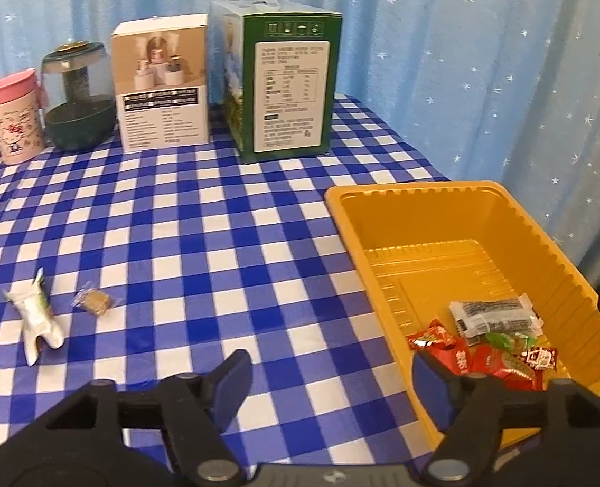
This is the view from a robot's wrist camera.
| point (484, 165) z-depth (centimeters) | 96 |
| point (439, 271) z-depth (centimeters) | 39 |
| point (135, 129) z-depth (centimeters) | 53 |
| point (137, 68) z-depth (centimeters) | 47 |
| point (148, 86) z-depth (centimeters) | 49 |
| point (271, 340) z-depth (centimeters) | 32 |
